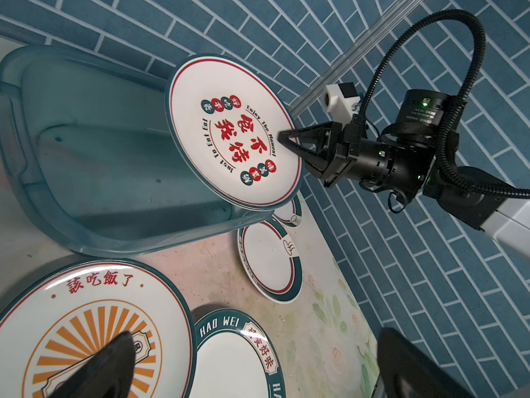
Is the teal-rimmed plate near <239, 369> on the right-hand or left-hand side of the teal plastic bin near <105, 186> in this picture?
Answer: right
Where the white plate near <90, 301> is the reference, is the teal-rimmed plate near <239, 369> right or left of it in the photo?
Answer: right
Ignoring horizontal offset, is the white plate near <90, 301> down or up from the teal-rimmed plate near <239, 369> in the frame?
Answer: up
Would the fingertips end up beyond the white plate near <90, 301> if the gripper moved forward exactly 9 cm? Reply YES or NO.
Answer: NO
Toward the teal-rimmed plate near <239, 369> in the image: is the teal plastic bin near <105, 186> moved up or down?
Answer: down
